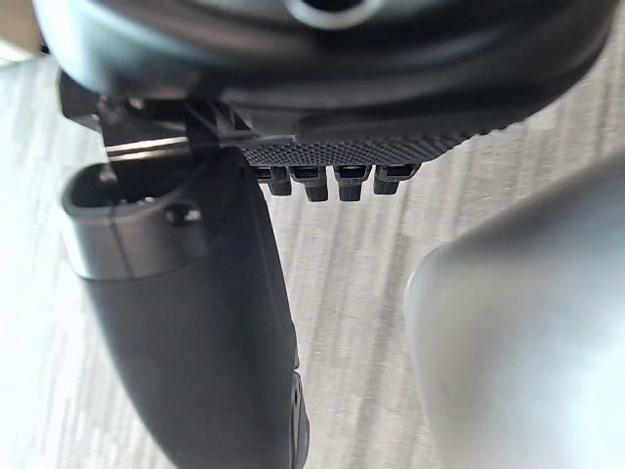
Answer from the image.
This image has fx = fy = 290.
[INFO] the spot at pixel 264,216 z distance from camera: 6.4cm
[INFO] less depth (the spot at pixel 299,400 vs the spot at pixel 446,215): the spot at pixel 299,400
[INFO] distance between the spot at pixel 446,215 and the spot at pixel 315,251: 30.6cm
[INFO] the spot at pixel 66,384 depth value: 111.6cm
